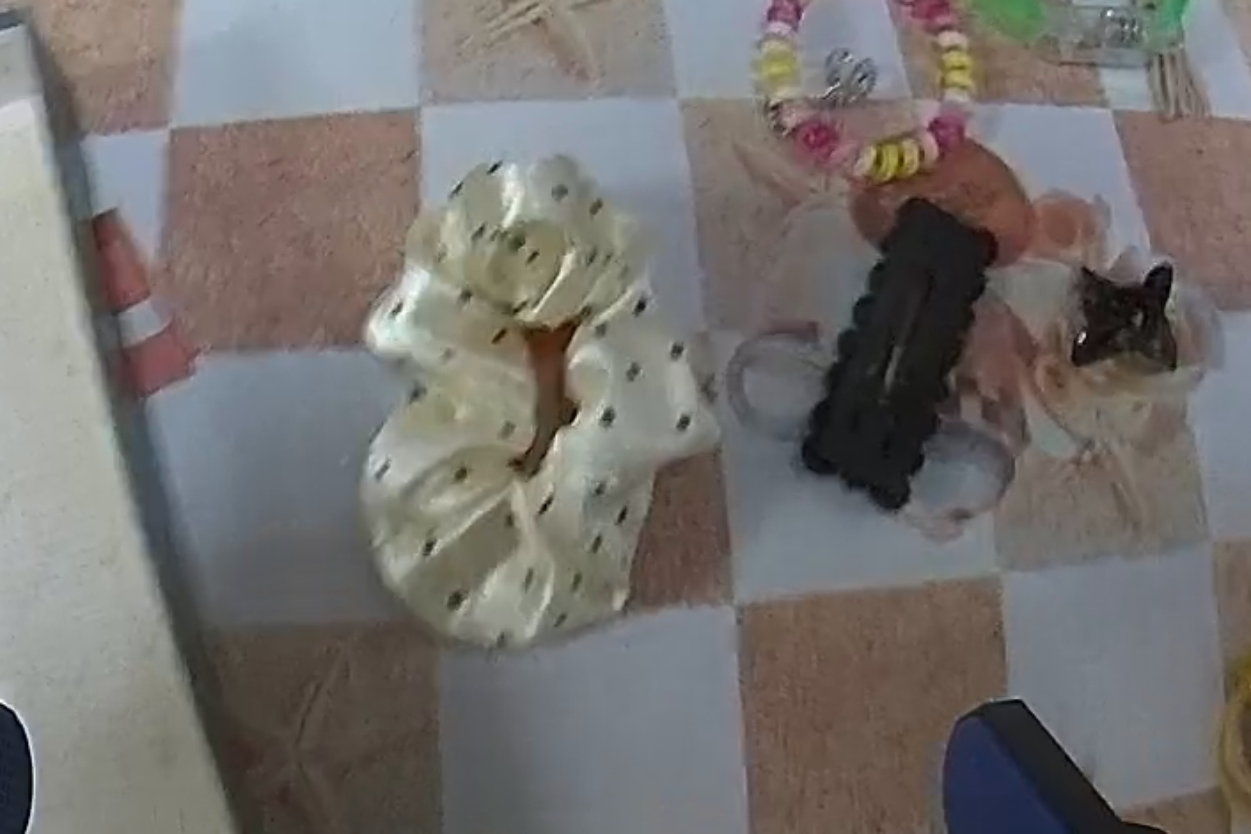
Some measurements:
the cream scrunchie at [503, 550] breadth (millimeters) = 68
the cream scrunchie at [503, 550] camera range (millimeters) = 228
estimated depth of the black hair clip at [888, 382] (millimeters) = 242
